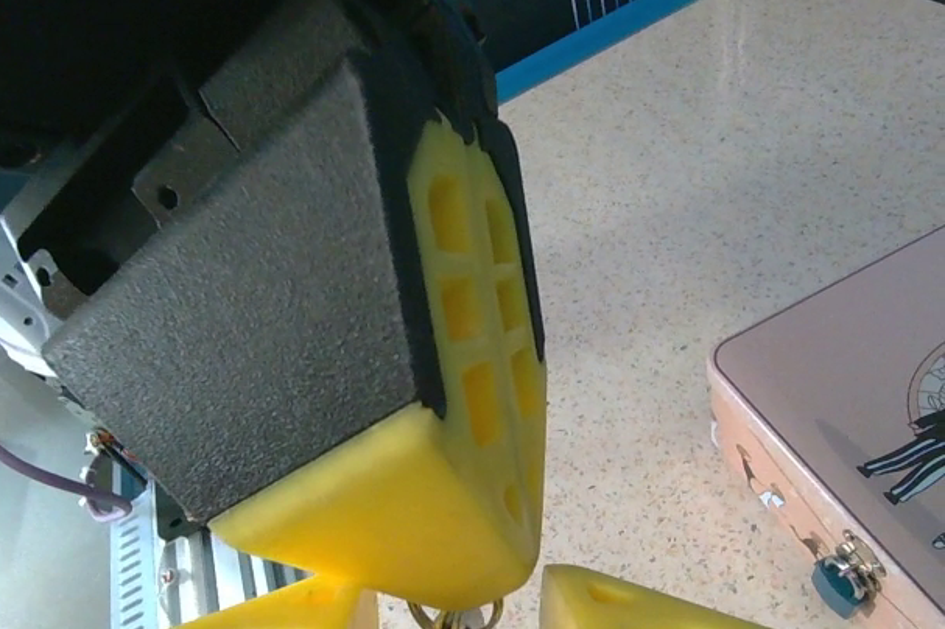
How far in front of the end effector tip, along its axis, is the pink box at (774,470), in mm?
193 millimetres
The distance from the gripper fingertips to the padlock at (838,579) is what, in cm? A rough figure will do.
28 centimetres
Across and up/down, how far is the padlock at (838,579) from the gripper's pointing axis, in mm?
right: 185 millimetres and down: 147 millimetres
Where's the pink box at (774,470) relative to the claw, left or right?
right
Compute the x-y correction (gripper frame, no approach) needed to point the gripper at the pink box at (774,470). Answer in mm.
right: 168 millimetres and down: 116 millimetres
